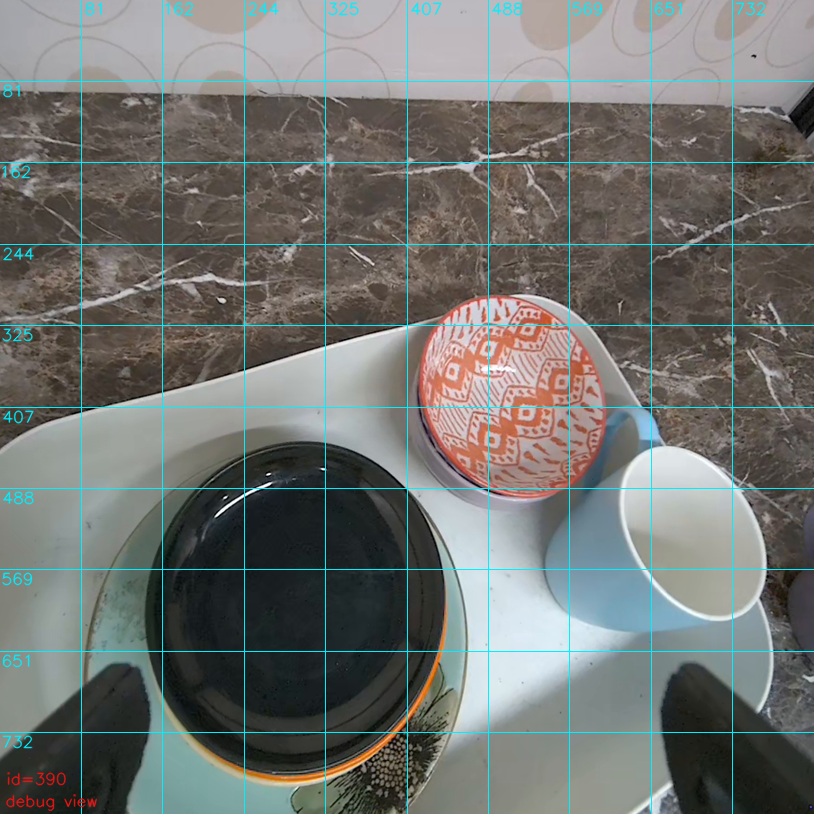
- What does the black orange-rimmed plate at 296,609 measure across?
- 15.0 centimeters
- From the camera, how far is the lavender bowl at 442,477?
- 30.8 centimeters
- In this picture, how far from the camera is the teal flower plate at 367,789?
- 26.6 centimeters
